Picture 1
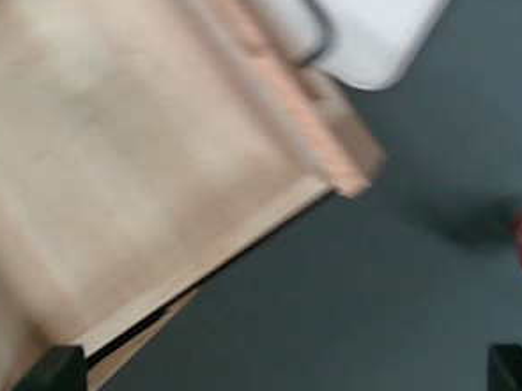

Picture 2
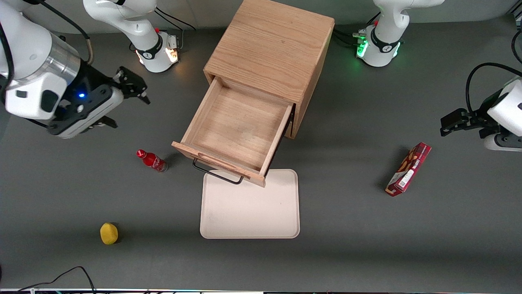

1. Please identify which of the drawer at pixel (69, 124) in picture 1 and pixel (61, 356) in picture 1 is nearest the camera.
pixel (61, 356) in picture 1
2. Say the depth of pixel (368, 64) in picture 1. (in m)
0.640
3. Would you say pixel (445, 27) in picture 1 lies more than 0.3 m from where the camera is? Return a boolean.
True
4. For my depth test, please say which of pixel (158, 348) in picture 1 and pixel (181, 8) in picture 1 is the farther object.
pixel (158, 348) in picture 1
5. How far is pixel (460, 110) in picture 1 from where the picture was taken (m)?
0.629
